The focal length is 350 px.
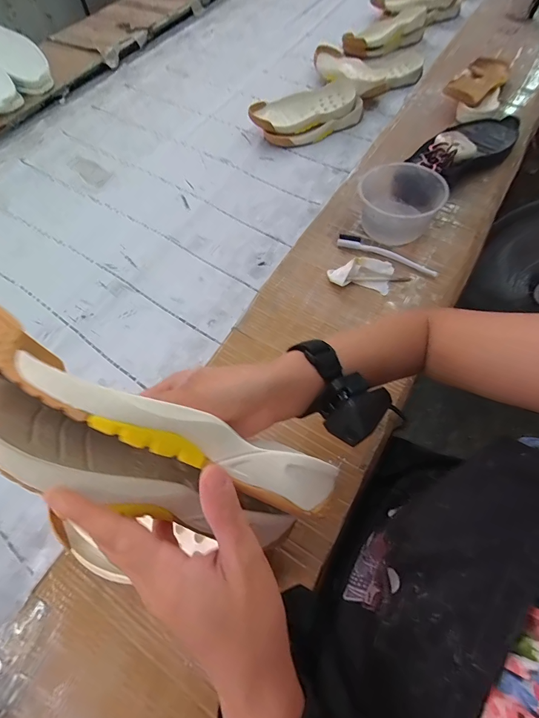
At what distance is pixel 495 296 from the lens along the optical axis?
1126 millimetres

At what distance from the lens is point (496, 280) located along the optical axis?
1105mm

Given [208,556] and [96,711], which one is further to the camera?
[96,711]

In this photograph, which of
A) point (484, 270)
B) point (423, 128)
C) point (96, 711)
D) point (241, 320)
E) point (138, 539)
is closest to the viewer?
point (138, 539)

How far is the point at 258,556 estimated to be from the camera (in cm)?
18.6

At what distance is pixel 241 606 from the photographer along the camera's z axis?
6.80 inches

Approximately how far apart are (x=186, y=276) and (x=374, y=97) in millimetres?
744

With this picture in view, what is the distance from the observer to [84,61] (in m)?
1.007

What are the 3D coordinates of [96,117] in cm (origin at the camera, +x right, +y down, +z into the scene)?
(-46.1, -64.4, 94.2)

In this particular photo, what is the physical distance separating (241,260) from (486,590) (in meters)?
0.581

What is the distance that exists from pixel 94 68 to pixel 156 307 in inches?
35.55

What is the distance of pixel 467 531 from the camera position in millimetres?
241

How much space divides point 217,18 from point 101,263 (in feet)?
3.732

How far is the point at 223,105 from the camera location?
929 millimetres

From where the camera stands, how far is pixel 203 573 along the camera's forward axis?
0.576 feet

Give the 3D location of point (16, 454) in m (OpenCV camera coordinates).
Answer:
(-0.130, 0.049, 0.182)

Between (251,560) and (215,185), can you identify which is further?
(215,185)

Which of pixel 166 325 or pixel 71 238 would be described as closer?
pixel 166 325

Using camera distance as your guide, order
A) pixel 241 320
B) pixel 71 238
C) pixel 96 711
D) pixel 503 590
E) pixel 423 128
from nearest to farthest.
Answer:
pixel 503 590 < pixel 96 711 < pixel 241 320 < pixel 71 238 < pixel 423 128

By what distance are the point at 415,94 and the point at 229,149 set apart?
455 mm

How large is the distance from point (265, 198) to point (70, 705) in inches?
31.69

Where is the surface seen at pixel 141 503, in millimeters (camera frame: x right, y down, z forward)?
(-74, 84, 206)

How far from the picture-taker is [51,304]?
2.067ft
